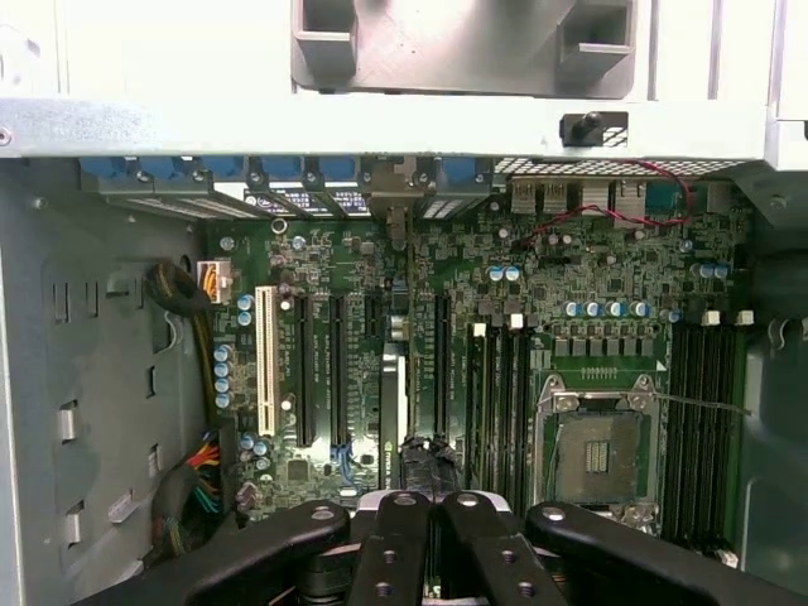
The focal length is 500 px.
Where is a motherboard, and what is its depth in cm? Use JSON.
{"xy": [481, 341], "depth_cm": 27.5}
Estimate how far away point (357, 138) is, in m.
0.139
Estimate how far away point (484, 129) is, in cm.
13.9
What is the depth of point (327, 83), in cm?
29.9
